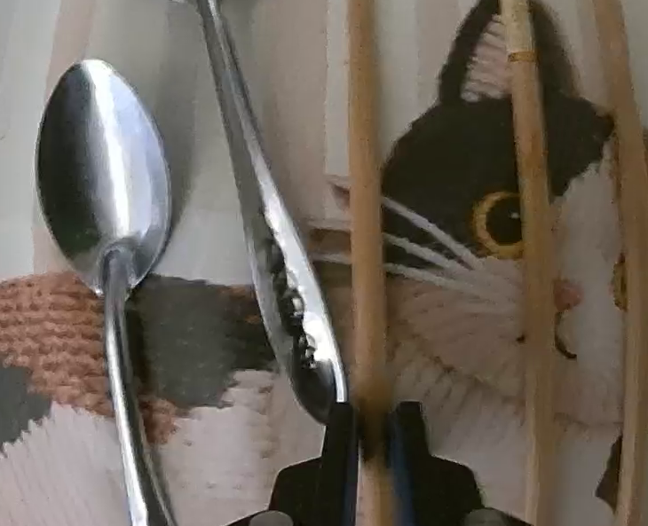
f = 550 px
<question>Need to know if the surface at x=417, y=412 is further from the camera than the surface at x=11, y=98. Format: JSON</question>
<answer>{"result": false}</answer>
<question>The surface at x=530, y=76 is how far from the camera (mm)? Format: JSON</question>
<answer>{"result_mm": 112}</answer>
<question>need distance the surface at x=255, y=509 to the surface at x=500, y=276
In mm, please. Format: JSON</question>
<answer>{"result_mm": 78}</answer>
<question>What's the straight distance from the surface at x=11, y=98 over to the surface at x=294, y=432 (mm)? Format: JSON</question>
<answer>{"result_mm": 114}</answer>
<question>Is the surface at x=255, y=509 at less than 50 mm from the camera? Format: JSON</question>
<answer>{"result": false}</answer>
